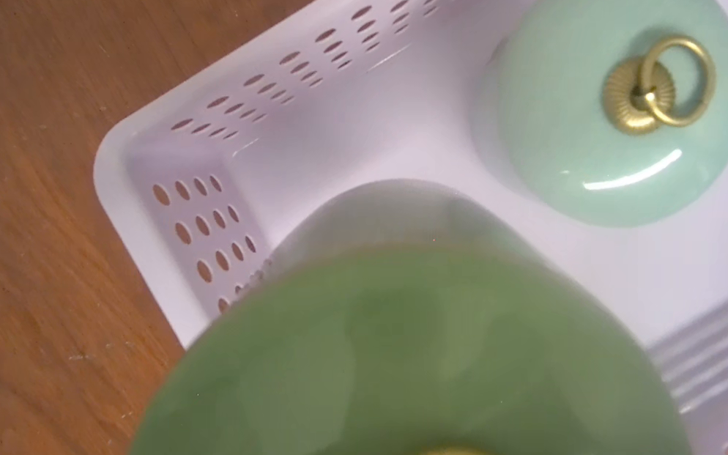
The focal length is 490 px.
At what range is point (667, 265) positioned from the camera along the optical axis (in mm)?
238

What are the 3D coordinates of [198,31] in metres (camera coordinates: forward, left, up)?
(0.247, 0.081, 0.092)

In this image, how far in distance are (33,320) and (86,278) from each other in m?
0.034

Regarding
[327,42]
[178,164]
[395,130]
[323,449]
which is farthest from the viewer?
[395,130]

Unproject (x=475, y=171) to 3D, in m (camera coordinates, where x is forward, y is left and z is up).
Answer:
(0.240, -0.057, 0.026)

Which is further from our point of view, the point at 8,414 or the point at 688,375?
the point at 8,414

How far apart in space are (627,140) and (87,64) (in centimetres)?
25.1

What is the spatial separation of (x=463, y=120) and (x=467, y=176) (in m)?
0.026

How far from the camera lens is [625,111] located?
0.464ft

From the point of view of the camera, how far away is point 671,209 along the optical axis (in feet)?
0.504

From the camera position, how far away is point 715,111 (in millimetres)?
144

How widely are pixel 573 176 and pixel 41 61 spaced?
258 mm

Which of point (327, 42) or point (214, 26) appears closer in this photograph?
point (327, 42)

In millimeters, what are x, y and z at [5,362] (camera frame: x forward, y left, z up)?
(281, 180, -62)

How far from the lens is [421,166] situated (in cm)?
24.2

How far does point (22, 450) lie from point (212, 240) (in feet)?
0.557

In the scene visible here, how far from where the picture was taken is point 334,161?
0.247 metres

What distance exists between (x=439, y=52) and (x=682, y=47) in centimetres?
11.6

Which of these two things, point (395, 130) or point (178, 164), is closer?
point (178, 164)

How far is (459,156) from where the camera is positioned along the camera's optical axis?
0.239 metres

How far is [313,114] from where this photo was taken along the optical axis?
24.4 cm

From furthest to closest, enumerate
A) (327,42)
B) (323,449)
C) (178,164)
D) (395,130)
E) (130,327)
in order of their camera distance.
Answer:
1. (130,327)
2. (395,130)
3. (178,164)
4. (327,42)
5. (323,449)

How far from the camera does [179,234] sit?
0.633 feet
